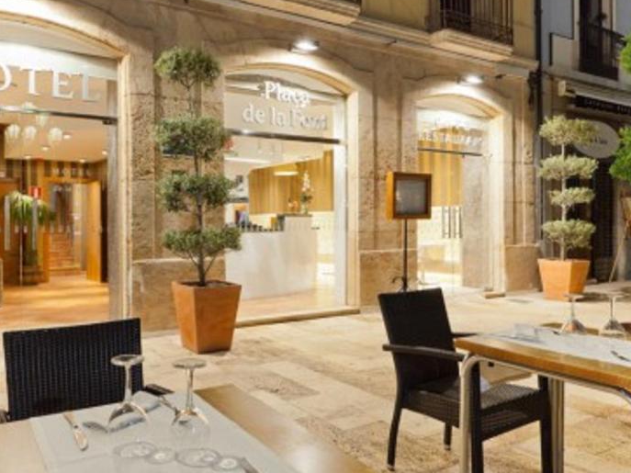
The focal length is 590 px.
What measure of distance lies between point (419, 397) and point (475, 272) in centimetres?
766

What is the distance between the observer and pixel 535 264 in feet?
32.7

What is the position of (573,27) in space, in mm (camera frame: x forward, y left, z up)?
(10774, -4686, 3802)

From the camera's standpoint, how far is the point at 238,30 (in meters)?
6.85

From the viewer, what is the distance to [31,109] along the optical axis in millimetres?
5625

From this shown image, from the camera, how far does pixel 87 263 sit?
11.6 m

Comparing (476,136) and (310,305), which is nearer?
(310,305)

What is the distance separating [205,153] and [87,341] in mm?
3552

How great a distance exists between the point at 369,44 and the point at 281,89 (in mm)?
1472

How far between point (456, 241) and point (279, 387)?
826 centimetres

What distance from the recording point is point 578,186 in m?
10.7

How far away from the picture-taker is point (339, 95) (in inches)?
314

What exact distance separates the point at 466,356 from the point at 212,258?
157 inches

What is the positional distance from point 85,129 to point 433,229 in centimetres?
716

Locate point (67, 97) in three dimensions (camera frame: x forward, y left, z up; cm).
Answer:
(594, 251, 141)

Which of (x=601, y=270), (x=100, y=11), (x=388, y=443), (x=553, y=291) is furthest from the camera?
(x=601, y=270)

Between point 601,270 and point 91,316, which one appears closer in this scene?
point 91,316

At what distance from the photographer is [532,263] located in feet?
32.6

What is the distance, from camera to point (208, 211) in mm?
6361

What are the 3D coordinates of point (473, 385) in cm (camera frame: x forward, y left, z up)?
(231, -62, -58)

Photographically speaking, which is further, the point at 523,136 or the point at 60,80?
the point at 523,136

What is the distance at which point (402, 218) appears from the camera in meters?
7.47

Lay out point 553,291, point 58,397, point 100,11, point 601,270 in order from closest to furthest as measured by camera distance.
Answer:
1. point 58,397
2. point 100,11
3. point 553,291
4. point 601,270
